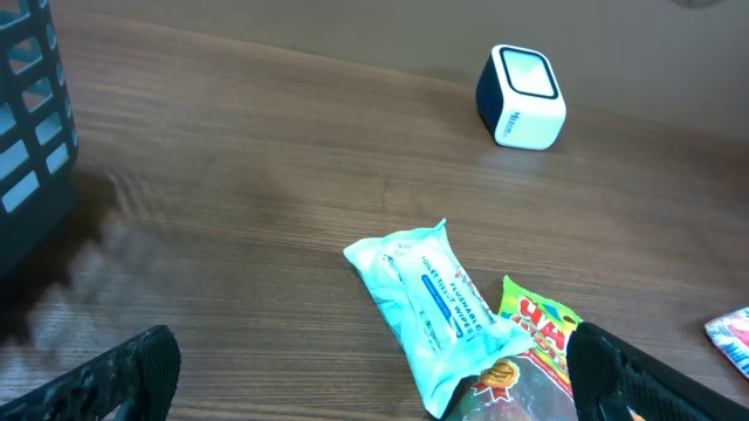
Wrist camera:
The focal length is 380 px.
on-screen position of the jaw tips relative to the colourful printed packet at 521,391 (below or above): Above
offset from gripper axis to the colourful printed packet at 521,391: 8.4 centimeters to the right / 11.6 centimeters down
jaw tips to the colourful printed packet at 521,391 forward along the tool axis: 7.9 centimeters
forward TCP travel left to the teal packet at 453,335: 9.7 centimeters
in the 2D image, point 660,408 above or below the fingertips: Below
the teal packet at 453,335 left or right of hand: Right
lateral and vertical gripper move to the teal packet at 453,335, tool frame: 4.6 centimeters to the right / 9.0 centimeters down
